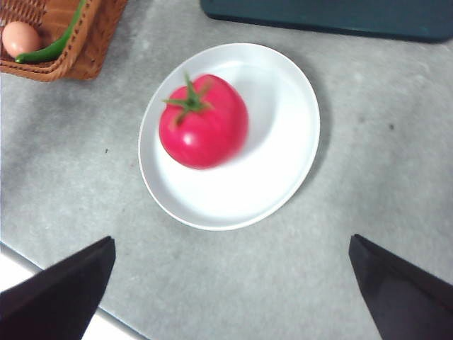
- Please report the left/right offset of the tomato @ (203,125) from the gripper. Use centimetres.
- 2.3 centimetres left.
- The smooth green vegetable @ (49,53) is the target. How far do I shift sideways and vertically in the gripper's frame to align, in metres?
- 0.217 metres left and 0.062 metres up.
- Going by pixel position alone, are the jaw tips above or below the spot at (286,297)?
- Above.
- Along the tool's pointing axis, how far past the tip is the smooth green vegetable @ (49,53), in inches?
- Around 11.9 inches.
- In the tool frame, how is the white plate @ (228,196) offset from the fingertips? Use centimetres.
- 0.4 centimetres left, 6.3 centimetres down and 17.0 centimetres forward.
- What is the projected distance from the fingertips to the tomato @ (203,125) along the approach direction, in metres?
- Around 0.143 metres.
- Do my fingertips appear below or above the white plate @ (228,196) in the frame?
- Below.
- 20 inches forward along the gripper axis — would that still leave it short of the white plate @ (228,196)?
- Nope.
